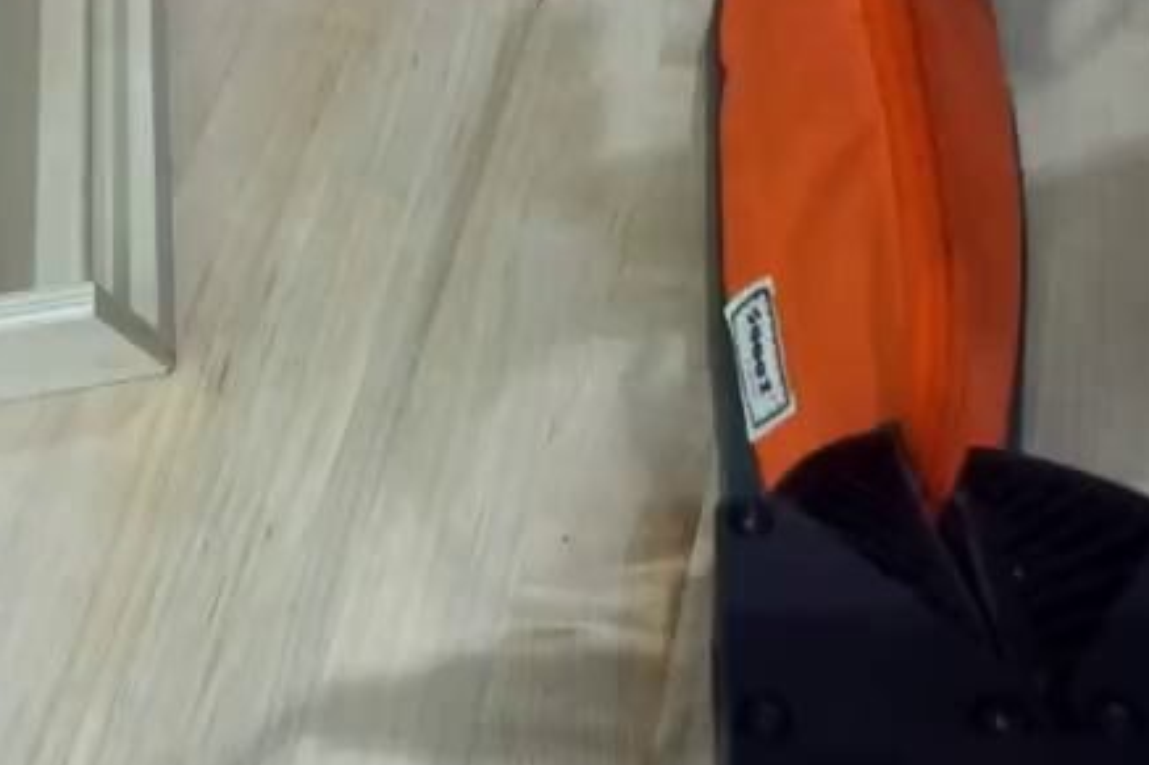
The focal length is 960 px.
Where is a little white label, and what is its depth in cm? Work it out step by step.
Location: (750, 314)
Opposite edges: (746, 288), (773, 427)
Size in pixels = √((773 − 746)² + (427 − 288)²) = 142 px
Physical size ≈ 3.5 cm
Distance from the camera = focal length × physical size ÷ size in pixels = 960 × 3.5 ÷ 142 = 23.7 cm
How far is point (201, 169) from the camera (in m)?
0.307
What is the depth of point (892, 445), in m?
0.171
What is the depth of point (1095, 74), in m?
0.328
